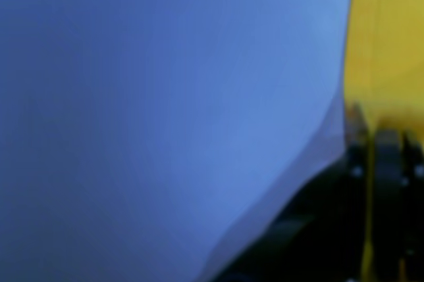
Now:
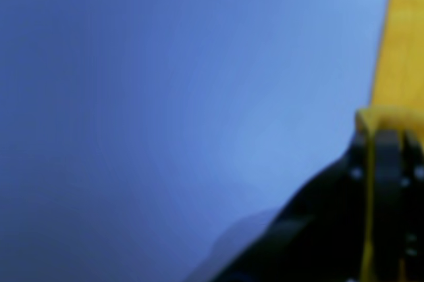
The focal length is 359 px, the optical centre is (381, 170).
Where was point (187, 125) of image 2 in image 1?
[164, 45]
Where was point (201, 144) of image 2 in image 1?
[180, 62]
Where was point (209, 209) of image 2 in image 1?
[189, 121]
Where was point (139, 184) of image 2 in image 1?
[115, 96]
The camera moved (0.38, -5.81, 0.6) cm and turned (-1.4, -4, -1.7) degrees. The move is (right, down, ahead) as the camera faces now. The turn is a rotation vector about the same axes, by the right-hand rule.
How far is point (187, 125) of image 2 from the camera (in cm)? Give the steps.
In image 1: (164, 45)
Lens distortion: small
Without the rotation = (164, 45) rotated by (1.4, 4, 1.7) degrees = (199, 34)
Disparity in y = 34 - 125 = -91 px
Pixels from centre = 34 - 170 = -136 px
Depth = (focal length * move down - pixels from centre * move ahead) / disparity = (359 * (-5.81) - (-136) * 0.6) / (-91) = (-2085.79 - (-81.6)) / (-91) = -2004.19 / (-91) = 22.0 cm
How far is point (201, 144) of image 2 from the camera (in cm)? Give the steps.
In image 1: (180, 62)
Lens distortion: small
Without the rotation = (180, 62) rotated by (1.4, 4, 1.7) degrees = (214, 51)
Disparity in y = 51 - 144 = -93 px
Pixels from centre = 51 - 170 = -119 px
Depth = (focal length * move down - pixels from centre * move ahead) / disparity = (359 * (-5.81) - (-119) * 0.6) / (-93) = (-2085.79 - (-71.4)) / (-93) = -2014.39 / (-93) = 21.7 cm
